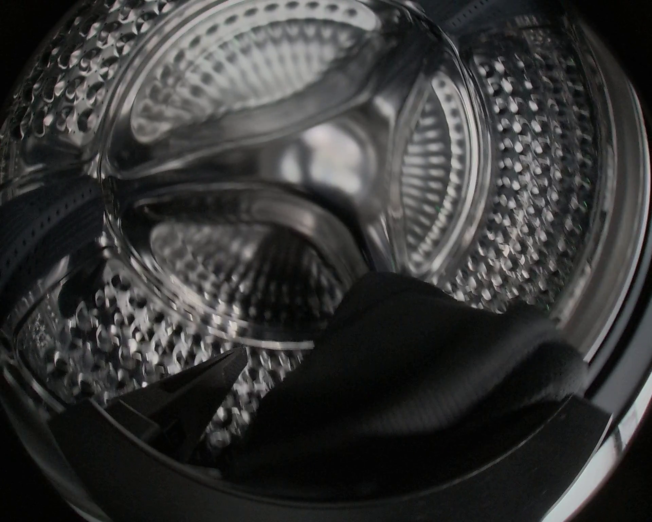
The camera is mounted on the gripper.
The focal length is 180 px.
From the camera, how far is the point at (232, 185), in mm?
The depth is 136 mm.
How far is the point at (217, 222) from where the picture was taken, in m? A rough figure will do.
Roughly 0.16 m.
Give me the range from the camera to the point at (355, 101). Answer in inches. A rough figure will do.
Approximately 4 in.
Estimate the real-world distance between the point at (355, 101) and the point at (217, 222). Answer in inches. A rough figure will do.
roughly 7 in
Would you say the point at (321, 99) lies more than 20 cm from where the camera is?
No
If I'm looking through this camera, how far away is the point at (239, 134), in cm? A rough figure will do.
Its depth is about 11 cm.
